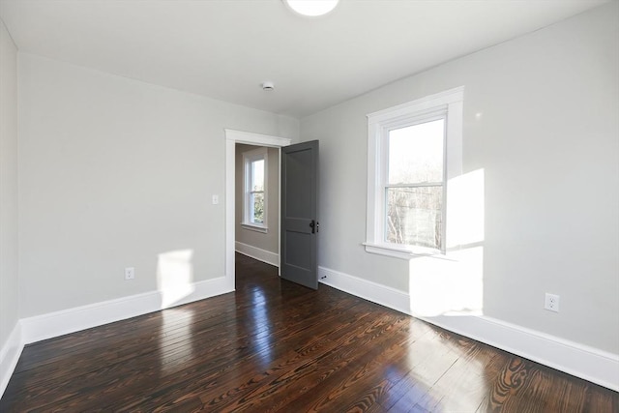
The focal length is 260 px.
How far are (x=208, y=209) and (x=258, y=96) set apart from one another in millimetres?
1580

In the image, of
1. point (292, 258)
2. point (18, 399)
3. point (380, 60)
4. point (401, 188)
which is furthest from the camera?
point (292, 258)

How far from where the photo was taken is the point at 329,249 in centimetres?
383

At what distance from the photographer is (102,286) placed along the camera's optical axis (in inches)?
105

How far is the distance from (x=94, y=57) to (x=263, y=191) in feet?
10.5

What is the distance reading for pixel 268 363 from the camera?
2020 mm

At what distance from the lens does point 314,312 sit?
2889 mm

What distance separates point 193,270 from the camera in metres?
3.27

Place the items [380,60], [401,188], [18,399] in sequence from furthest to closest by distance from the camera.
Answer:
1. [401,188]
2. [380,60]
3. [18,399]

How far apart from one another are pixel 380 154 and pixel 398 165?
0.91ft

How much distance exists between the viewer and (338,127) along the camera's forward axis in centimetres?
365

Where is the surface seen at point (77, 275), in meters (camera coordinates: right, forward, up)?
(-2.24, 2.54, -0.67)

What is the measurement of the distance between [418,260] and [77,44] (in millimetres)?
3688

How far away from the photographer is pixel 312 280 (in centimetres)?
365

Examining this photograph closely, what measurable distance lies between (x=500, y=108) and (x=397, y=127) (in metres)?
1.02

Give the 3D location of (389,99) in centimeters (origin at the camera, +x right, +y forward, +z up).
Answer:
(92, 303, 124)

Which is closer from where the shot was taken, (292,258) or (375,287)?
(375,287)

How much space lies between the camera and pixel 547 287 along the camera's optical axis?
201 centimetres

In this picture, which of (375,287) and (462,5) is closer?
(462,5)

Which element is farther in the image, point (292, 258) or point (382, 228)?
point (292, 258)

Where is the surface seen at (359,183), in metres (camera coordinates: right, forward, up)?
(0.64, 3.40, 0.30)

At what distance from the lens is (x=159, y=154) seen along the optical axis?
3.00 metres

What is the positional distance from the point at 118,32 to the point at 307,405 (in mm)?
2989
